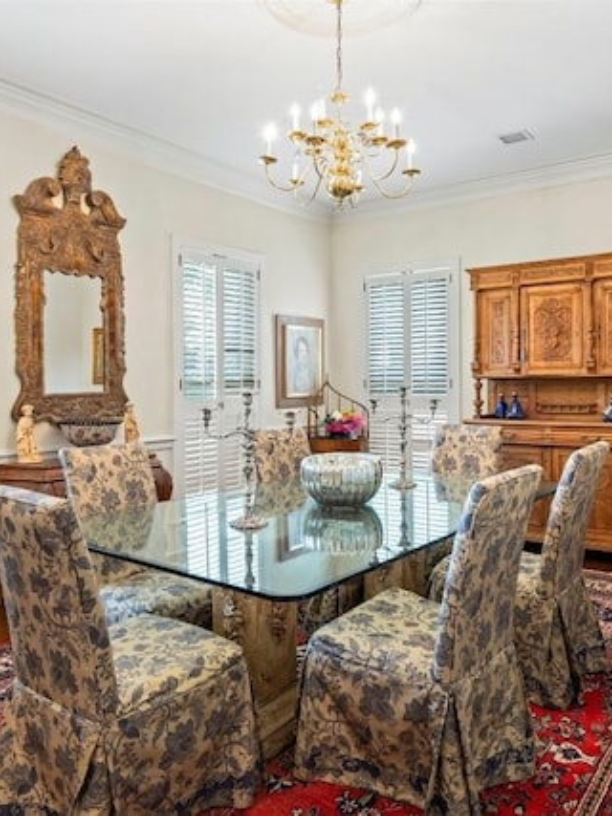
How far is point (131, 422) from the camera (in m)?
4.49
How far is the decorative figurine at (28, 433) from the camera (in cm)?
384.8
